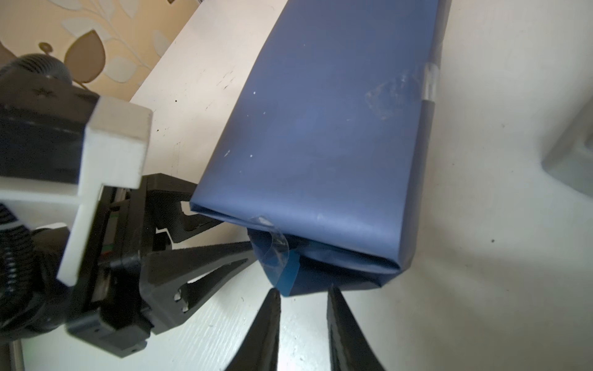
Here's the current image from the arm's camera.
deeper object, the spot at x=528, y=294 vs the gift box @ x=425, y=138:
spot at x=528, y=294
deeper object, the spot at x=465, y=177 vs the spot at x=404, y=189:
spot at x=465, y=177
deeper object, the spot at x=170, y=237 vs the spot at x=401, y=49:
spot at x=170, y=237
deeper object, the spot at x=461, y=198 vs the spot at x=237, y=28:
spot at x=237, y=28
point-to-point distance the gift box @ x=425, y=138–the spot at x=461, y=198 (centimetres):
7.9
